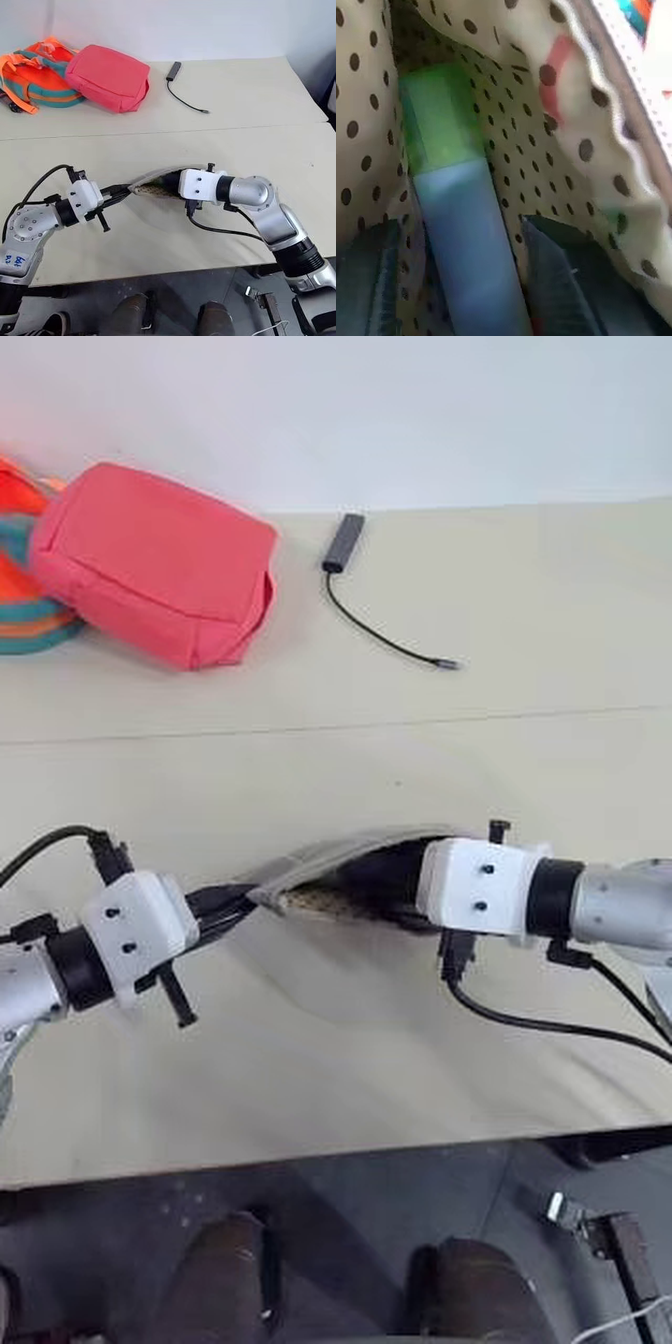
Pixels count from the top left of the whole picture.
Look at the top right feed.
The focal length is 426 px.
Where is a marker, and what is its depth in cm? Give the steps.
Position in the image: (465, 282)
Opposite edges: (430, 243), (504, 224)
Span in pixels = sqrt((504 - 430)**2 + (243 - 224)**2) = 76 px
Real span ~ 2.2 cm
Depth = focal length * real span / span in pixels = 426 * 2.2 / 76 = 12.3 cm
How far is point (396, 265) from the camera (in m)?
0.077
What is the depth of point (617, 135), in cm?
6.2
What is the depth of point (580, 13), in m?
0.060
